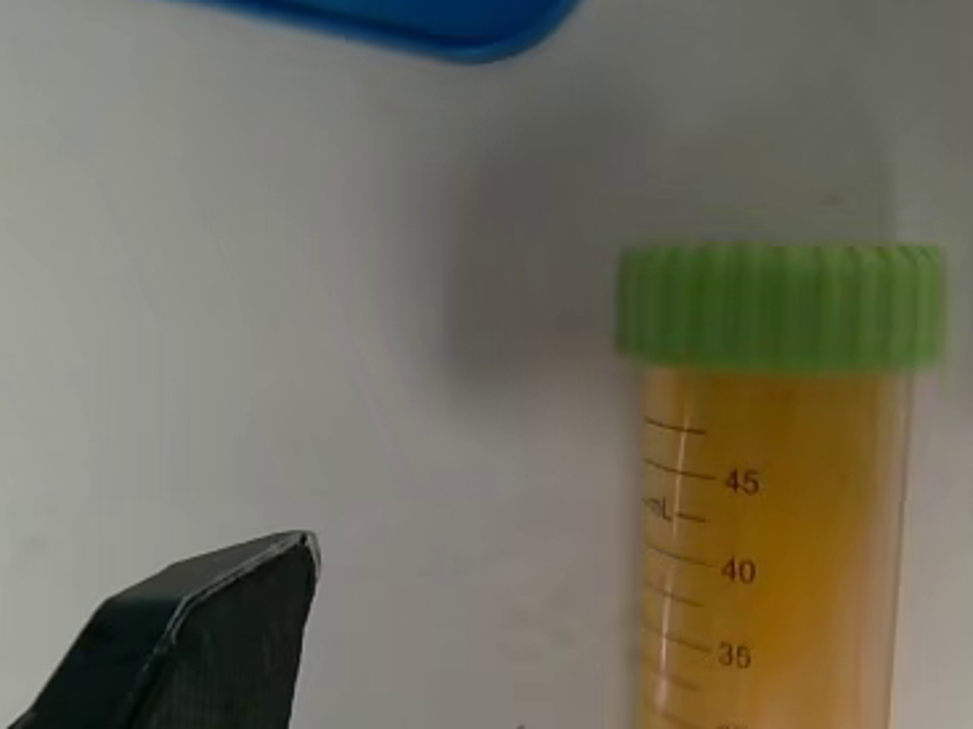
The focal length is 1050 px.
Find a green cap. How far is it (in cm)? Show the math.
Location: (807, 311)
Edges: (618, 306), (942, 311)
Apparent size = sqrt((942 - 618)^2 + (311 - 306)^2) = 324 px
Real size: about 3.4 cm
Distance from the camera = focal length * real size / apparent size = 1050 * 3.4 / 324 = 11.0 cm
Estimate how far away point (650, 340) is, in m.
0.109
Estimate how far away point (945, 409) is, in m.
0.121
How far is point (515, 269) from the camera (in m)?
0.128
